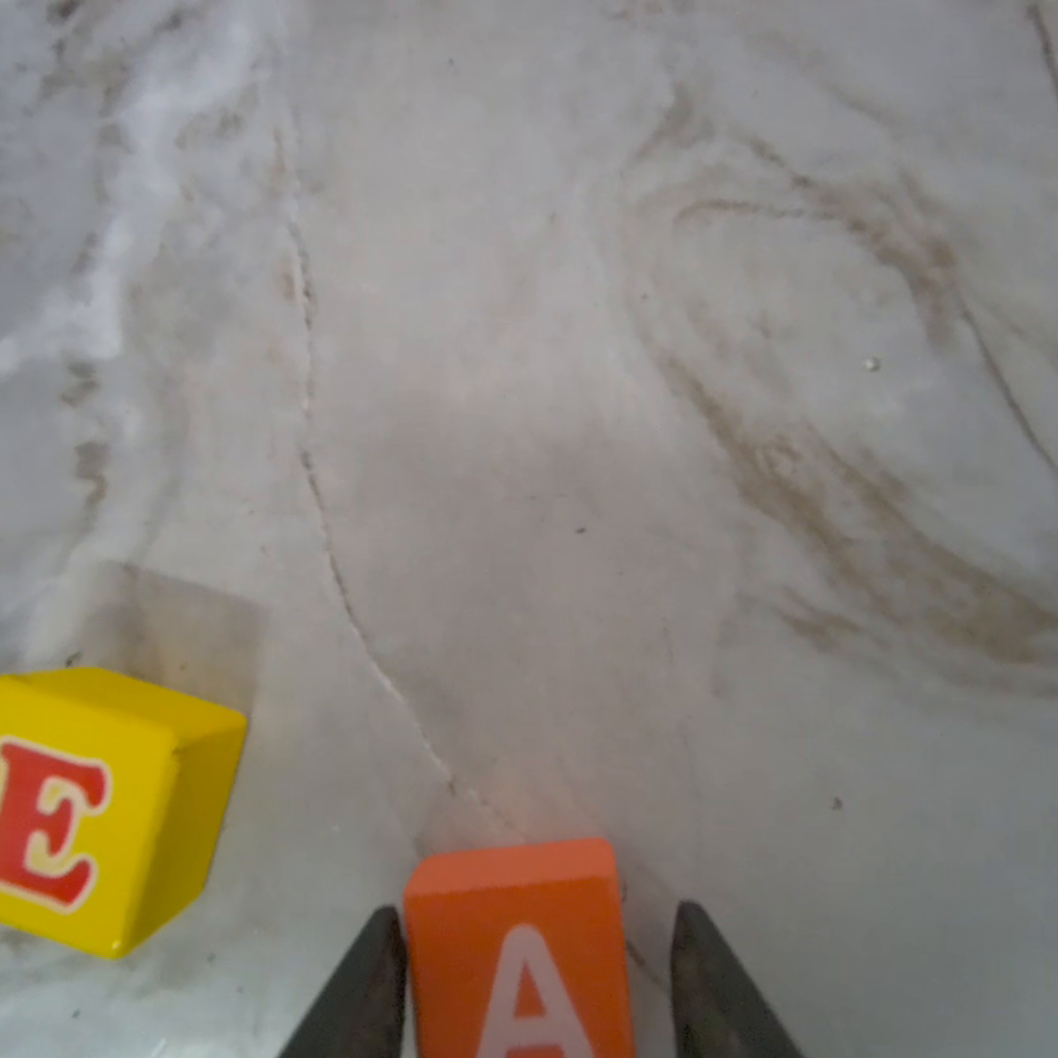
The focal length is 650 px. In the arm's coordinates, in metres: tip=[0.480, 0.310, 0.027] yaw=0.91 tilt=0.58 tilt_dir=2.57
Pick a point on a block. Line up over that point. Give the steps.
Block: at (525, 989)
Going straight down, the gripper lands at: (543, 940)
Offset right in the picture ≈ -0.002 m
Offset up in the picture ≈ -0.002 m
Picture right, in the arm's axes = (cos(yaw), sin(yaw)) = (cos(0.91), sin(0.91)) = (0.614, 0.790)
Picture up, in the arm's axes = (-sin(yaw), cos(yaw)) = (-0.790, 0.614)
Move = offset right × picture right + offset up × picture up = -0.002 × (0.614, 0.790) + (-0.002) × (-0.790, 0.614) = (0.000, -0.003) m
Goal = tip + move = (0.480, 0.310) + (0.000, -0.003) = (0.480, 0.307) m
Distance to move = √(0.000² + (-0.003)²) = 0.003 m
Lined up before the move (within 0.02 m)? 0.003 < 0.02, so yes
